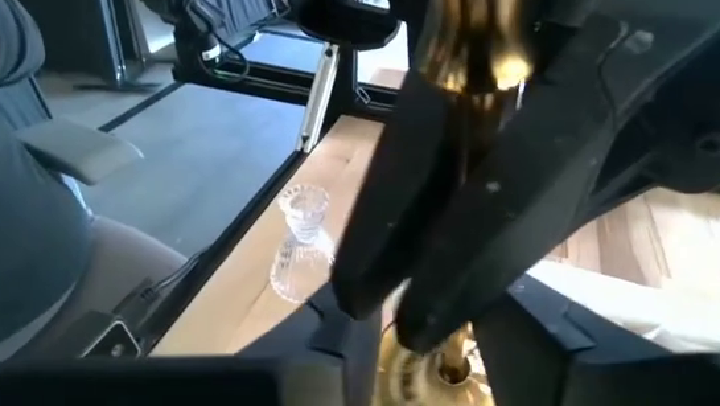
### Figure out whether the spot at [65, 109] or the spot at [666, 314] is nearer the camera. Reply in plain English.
The spot at [666, 314] is closest.

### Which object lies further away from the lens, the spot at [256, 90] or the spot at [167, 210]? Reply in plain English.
That's the spot at [167, 210].

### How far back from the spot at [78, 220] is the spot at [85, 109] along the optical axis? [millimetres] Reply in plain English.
Looks like 1589 millimeters.

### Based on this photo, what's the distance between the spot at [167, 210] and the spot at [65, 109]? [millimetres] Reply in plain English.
Just about 1041 millimeters.

